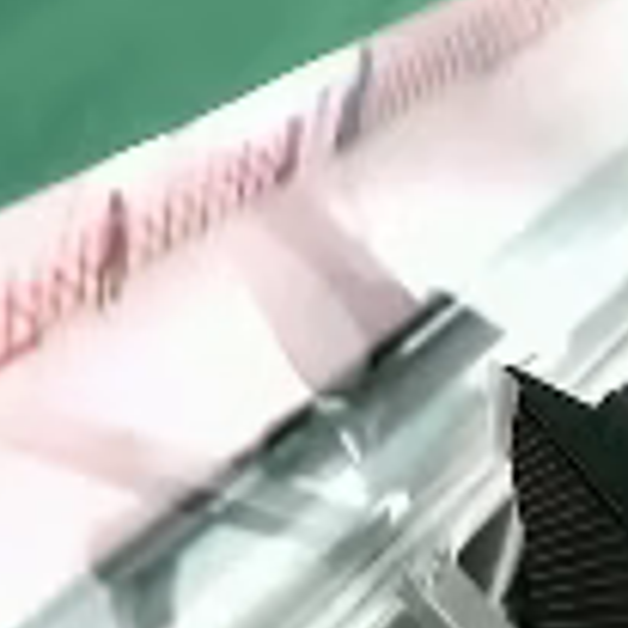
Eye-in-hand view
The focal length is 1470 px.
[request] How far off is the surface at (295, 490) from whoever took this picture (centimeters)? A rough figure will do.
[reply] 61 cm
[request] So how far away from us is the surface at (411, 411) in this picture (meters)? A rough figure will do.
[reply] 0.66 m
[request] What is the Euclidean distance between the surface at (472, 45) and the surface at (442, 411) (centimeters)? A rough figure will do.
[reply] 19 cm
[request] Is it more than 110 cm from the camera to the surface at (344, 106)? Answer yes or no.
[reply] no
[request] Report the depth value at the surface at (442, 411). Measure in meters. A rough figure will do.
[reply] 0.69 m
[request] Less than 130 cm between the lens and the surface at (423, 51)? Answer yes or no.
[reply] yes
